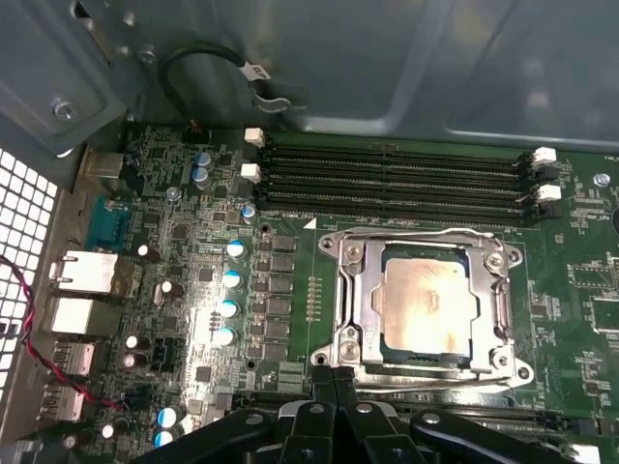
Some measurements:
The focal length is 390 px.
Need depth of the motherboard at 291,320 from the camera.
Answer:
Its depth is about 18.3 centimeters.
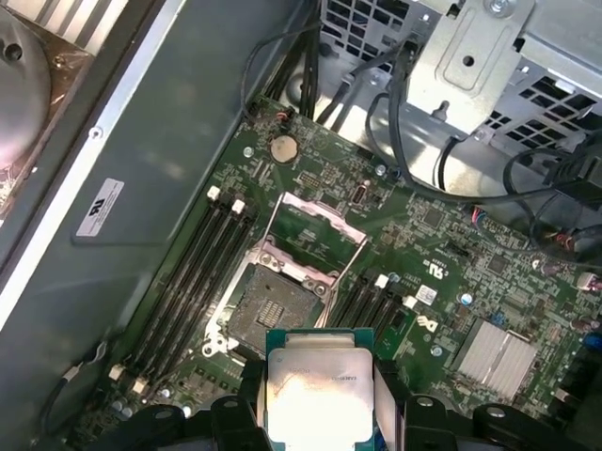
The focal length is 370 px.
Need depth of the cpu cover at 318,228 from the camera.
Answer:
Its depth is about 28.1 centimeters.
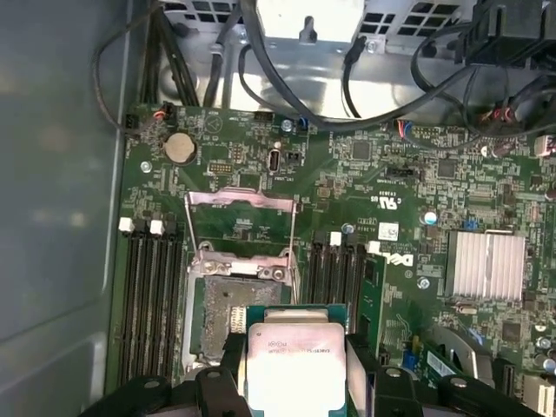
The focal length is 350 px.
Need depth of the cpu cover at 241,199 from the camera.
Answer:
Its depth is about 23.4 centimeters.
